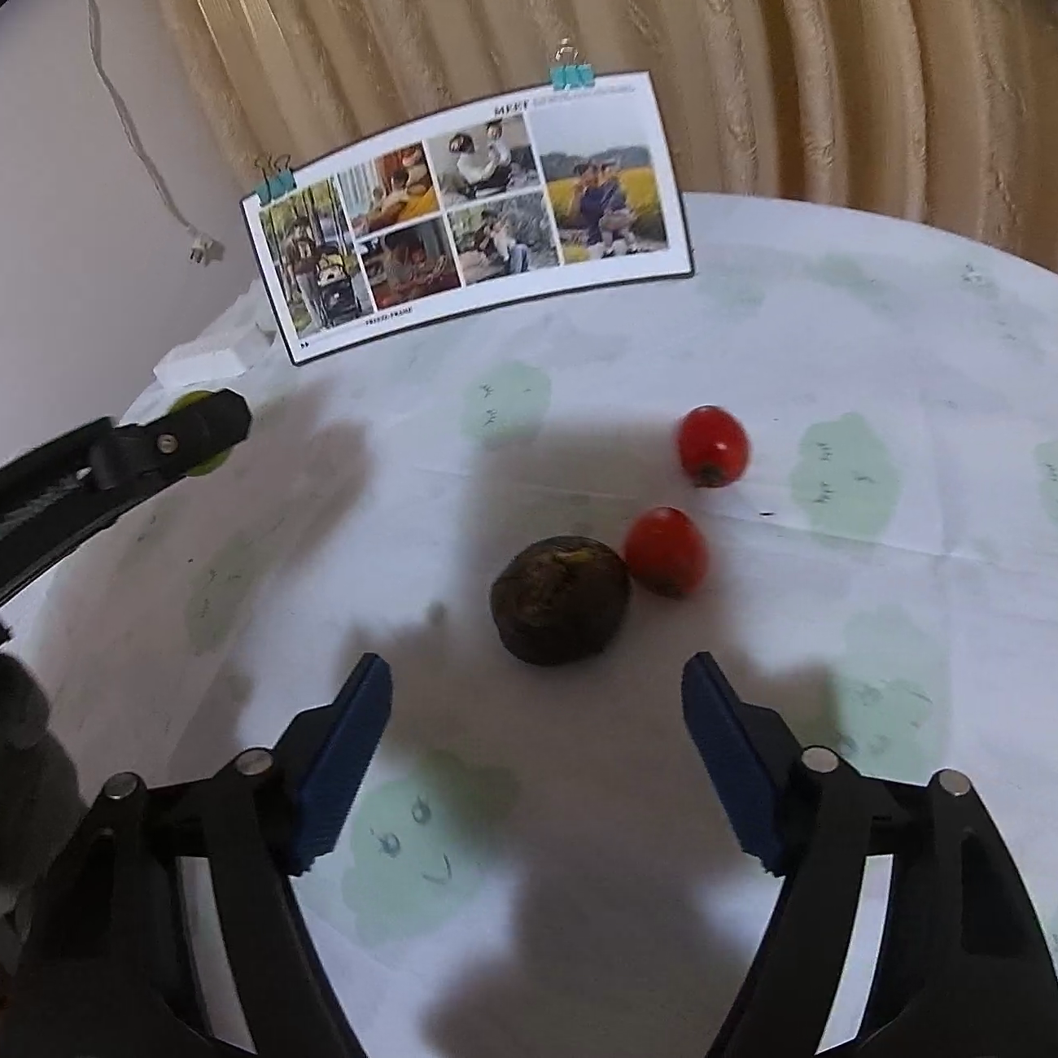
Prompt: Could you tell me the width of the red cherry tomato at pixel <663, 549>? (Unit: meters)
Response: Probably around 0.028m.

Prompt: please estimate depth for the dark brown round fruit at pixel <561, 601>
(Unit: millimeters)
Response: 137mm from the camera.

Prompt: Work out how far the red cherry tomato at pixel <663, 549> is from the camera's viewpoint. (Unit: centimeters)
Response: I'd say 14.1cm.

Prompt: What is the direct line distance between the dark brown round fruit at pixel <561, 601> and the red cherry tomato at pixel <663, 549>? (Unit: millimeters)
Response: The distance is about 33mm.

